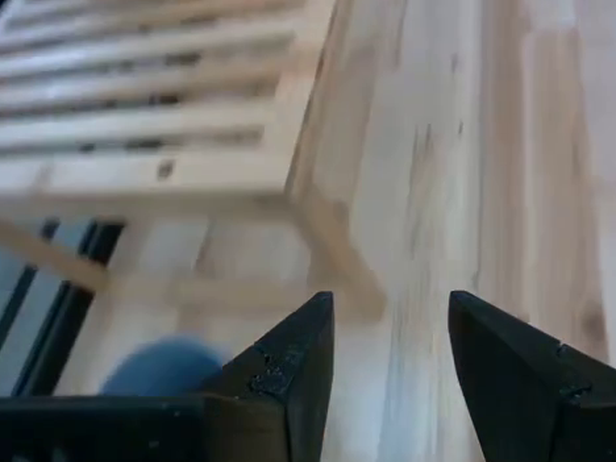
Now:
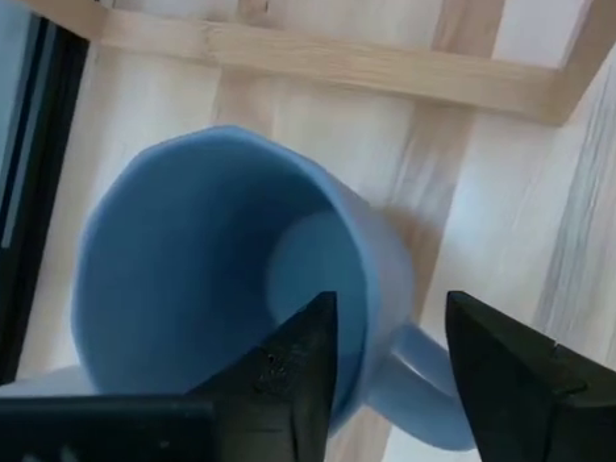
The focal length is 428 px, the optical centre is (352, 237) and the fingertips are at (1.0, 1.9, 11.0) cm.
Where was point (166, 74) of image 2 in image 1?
[144, 311]
